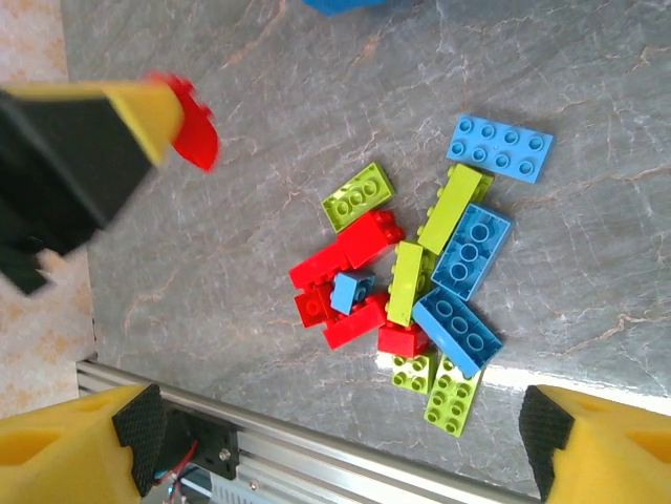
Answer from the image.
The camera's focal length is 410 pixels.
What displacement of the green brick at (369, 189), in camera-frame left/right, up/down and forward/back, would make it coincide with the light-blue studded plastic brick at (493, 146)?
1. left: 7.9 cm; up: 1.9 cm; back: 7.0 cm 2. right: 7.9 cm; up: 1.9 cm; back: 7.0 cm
2.
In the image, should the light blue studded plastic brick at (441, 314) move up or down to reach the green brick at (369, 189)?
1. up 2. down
1.
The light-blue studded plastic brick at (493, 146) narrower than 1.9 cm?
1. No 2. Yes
1.
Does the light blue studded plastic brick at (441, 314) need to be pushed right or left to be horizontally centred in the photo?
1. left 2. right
1.
